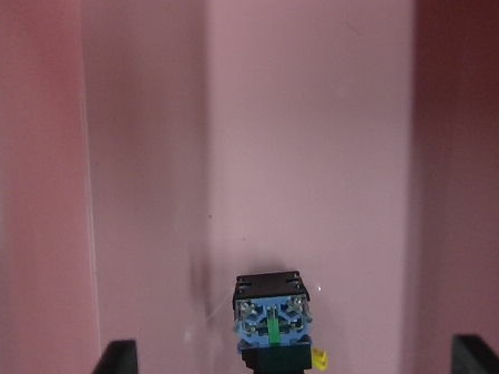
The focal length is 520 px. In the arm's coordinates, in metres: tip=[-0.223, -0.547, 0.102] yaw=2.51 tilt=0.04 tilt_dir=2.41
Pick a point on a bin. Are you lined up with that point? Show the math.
Bin: at (17, 174)
Going straight down, the gripper lands at: (270, 259)
Offset right in the picture ≈ -0.091 m
Offset up in the picture ≈ 0.053 m
Picture right, in the arm's axes = (cos(yaw), sin(yaw)) = (cos(2.51), sin(2.51)) = (-0.807, 0.590)
Picture up, in the arm's axes = (-sin(yaw), cos(yaw)) = (-0.590, -0.807)
Move = offset right × picture right + offset up × picture up = -0.091 × (-0.807, 0.590) + 0.053 × (-0.590, -0.807) = (0.042, -0.096) m
New position = tip + move = (-0.223, -0.547) + (0.042, -0.096) = (-0.181, -0.643) m
Distance to move = √(0.042² + (-0.096)²) = 0.105 m
Lined up (within 0.02 m)? 0.105 ≥ 0.02, so no
